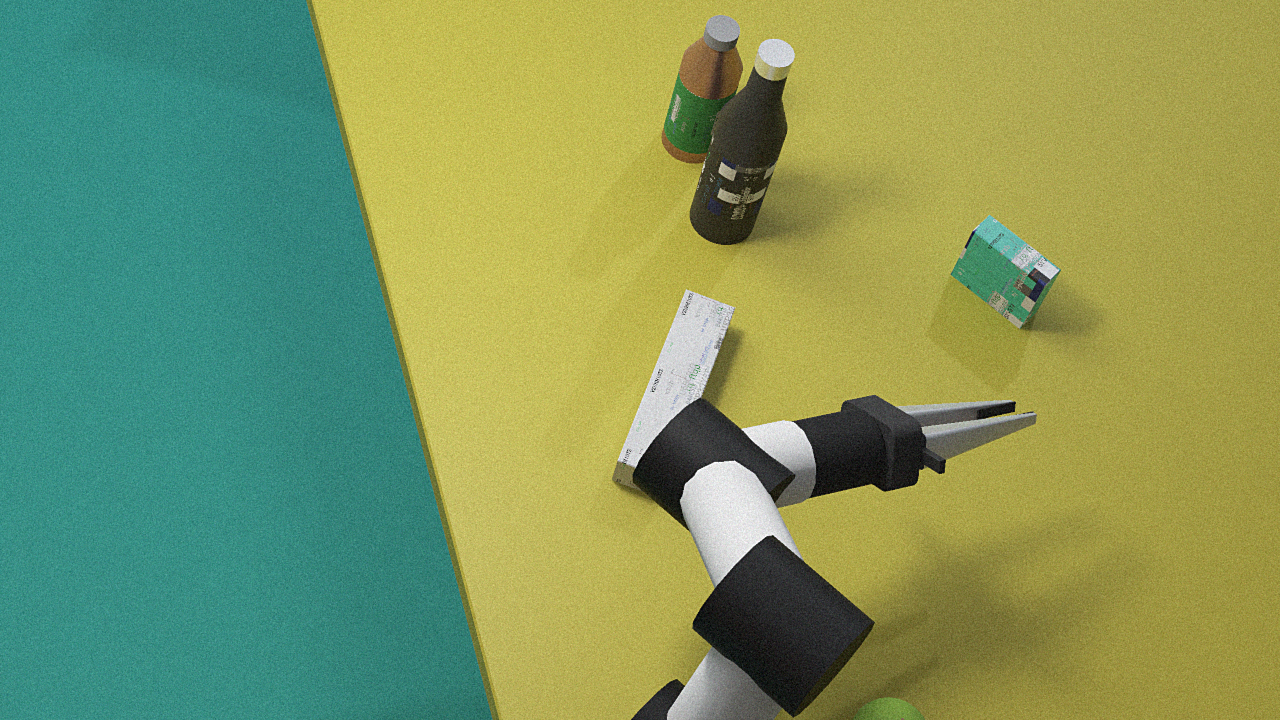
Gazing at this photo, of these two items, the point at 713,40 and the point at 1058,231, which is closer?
the point at 713,40

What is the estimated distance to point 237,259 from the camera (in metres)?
2.826

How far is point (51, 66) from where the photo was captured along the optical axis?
2.946m

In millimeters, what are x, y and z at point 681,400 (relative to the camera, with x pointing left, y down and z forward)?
(-35, 34, 1732)

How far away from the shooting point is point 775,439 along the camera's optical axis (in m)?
1.531

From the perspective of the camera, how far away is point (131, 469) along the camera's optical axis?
8.642ft

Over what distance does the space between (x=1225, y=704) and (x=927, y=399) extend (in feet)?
1.167

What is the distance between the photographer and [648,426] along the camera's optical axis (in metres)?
1.713

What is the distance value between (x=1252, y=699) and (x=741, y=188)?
1.980 feet

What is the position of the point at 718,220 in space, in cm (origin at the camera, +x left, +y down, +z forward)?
(-7.0, -12.4, 183.8)

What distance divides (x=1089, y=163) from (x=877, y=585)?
0.523 meters

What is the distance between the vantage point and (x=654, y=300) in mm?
1822

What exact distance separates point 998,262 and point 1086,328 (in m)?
0.116

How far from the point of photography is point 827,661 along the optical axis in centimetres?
132.4

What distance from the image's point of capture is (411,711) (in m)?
2.524

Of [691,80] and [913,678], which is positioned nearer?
[913,678]
